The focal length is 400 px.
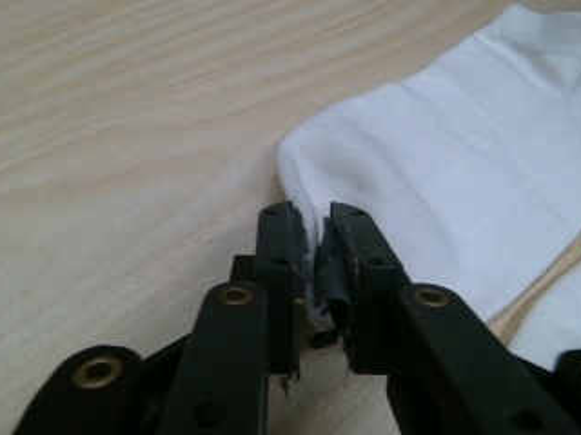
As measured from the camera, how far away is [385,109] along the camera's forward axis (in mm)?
133

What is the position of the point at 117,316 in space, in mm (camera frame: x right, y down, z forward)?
(-45, 25, 99)

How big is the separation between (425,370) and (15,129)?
13.2cm

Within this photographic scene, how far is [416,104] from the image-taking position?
139 millimetres

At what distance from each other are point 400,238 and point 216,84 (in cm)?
8.4

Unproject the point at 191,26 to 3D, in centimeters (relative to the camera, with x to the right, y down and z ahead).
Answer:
(-3.9, -7.5, 15.2)

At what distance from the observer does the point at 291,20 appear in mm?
162

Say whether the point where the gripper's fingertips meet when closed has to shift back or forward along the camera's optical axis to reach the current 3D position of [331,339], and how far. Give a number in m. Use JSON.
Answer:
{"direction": "back", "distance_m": 0.021}

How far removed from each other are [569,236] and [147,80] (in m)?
0.148

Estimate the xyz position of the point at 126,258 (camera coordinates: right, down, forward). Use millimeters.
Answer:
(-45, 11, 106)

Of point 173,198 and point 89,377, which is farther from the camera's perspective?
point 173,198

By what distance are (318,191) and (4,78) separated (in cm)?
11.2

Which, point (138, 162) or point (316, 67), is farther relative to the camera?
point (316, 67)

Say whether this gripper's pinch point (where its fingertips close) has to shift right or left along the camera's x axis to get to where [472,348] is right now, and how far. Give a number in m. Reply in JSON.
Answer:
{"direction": "right", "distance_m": 0.020}

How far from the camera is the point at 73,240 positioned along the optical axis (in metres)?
0.106

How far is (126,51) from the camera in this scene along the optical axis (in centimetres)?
14.1

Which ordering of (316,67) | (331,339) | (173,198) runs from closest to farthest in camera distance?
(331,339) → (173,198) → (316,67)

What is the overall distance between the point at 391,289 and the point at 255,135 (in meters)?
0.079

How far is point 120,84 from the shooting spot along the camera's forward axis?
13.3 centimetres

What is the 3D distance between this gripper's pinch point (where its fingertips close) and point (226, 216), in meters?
0.026

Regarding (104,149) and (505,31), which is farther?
(505,31)

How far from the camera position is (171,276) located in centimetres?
10.6

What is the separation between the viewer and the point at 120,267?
0.344 feet

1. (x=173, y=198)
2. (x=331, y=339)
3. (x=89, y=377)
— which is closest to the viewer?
(x=89, y=377)

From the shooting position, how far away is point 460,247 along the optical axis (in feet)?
0.354

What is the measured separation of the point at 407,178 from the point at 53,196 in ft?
0.337

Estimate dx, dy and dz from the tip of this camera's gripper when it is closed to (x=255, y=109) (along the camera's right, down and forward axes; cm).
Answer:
(-1.8, -4.5, 2.3)
